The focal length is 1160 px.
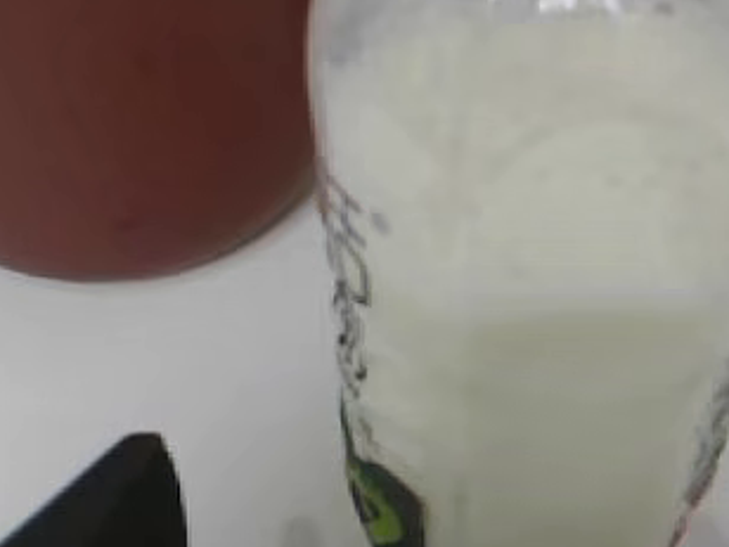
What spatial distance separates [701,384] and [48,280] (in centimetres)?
13.2

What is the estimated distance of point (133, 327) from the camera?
210 mm

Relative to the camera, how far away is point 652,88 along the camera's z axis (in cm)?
9.6

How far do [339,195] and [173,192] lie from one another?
3.40 inches

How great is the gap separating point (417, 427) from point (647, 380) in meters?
0.03

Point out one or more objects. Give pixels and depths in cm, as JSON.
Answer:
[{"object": "milk", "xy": [569, 268], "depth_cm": 10.7}]

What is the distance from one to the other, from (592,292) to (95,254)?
119mm

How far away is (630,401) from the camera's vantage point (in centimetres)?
12.2

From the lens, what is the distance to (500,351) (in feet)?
0.38

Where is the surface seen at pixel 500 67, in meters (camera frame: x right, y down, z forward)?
(0.012, -0.017, 0.098)

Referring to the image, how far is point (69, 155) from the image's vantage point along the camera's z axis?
18.8 cm

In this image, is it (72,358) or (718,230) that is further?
(72,358)

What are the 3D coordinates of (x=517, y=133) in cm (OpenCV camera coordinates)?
(1.3, -1.2, 10.0)

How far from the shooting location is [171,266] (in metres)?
0.21

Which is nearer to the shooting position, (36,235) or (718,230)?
(718,230)

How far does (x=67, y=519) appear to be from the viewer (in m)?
0.10

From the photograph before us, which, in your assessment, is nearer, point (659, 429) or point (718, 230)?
point (718, 230)

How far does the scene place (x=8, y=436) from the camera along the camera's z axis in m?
0.20
